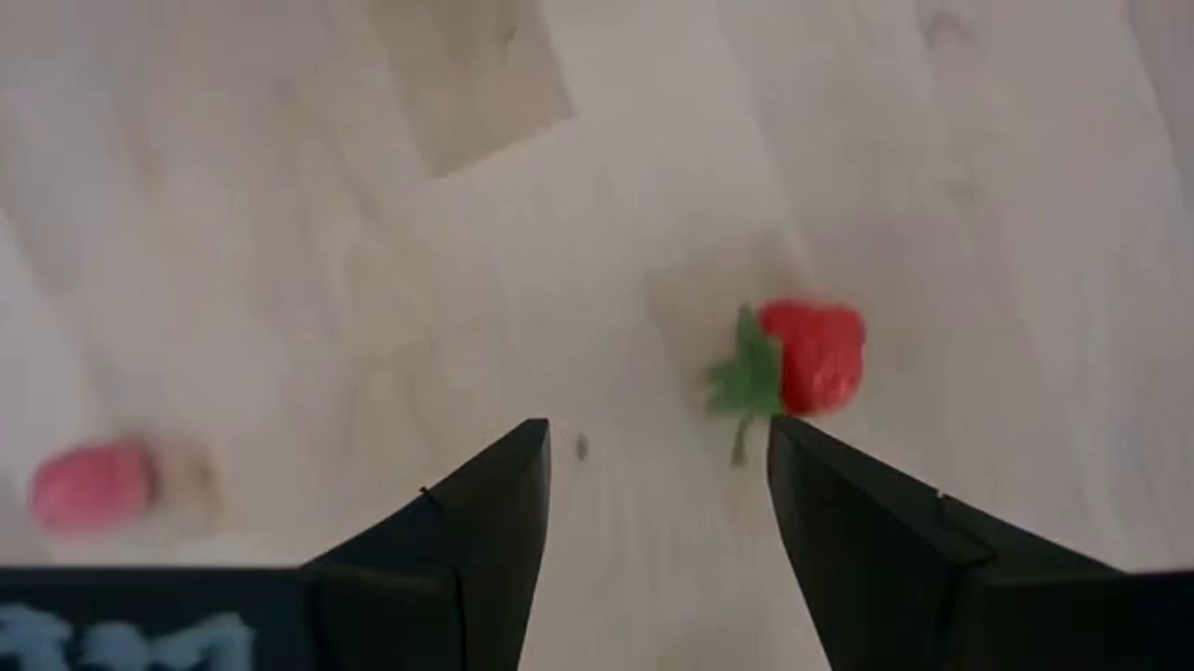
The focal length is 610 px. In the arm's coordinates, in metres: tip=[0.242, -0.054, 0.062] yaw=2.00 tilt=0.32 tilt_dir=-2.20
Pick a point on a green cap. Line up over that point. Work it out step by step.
Green cap: pixel (752, 373)
Spot straight below the gripper: (673, 383)
Error right in the picture ≈ 0.022 m
Error up in the picture ≈ 0.003 m
Picture right, in the arm's axes = (cos(yaw), sin(yaw)) = (cos(2.00), sin(2.00)) = (-0.416, 0.909)
Picture up, in the arm's axes = (-sin(yaw), cos(yaw)) = (-0.909, -0.416)
Move = error right × picture right + error up × picture up = 0.022 × (-0.416, 0.909) + 0.003 × (-0.909, -0.416) = (-0.012, 0.019) m
Target = tip + move = (0.242, -0.054) + (-0.012, 0.019) = (0.230, -0.035) m
Length of the move = √((-0.012)² + 0.019²) = 0.022 m
Lined up before moving (within 0.02 m)? 0.022 ≥ 0.02, so no
